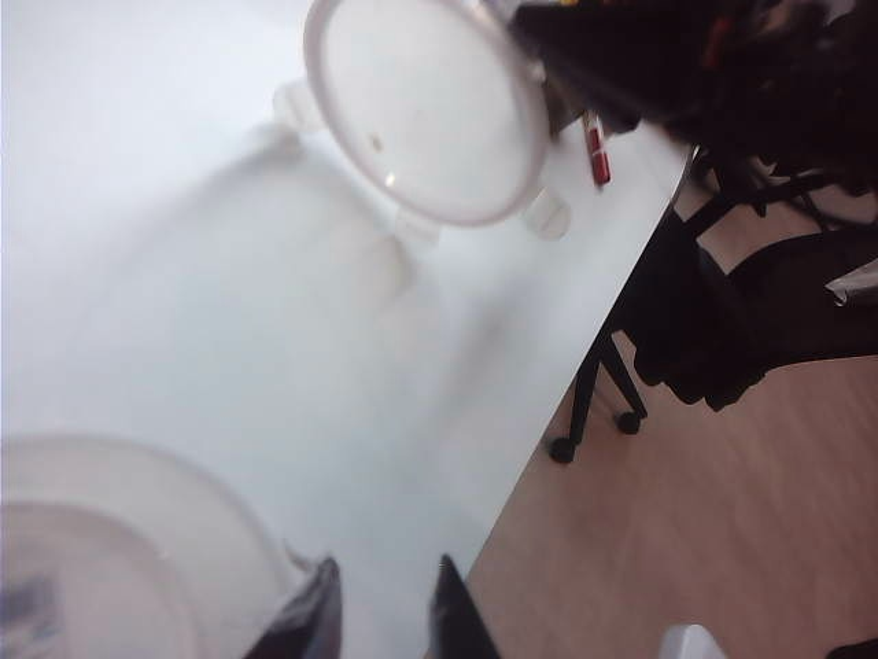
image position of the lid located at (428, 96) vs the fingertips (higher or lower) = higher
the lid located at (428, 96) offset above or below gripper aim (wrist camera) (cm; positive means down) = -2.9
